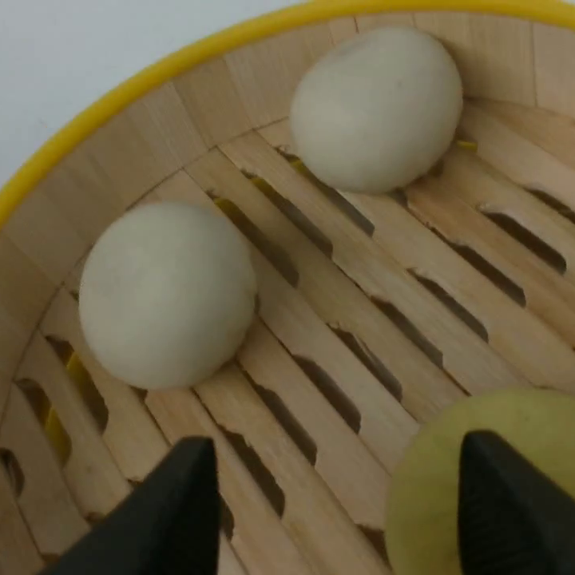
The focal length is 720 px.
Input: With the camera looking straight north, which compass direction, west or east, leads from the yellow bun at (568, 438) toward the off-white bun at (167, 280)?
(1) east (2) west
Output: 2
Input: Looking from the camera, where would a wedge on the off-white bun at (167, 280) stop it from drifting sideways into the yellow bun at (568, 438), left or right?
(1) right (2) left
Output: 1
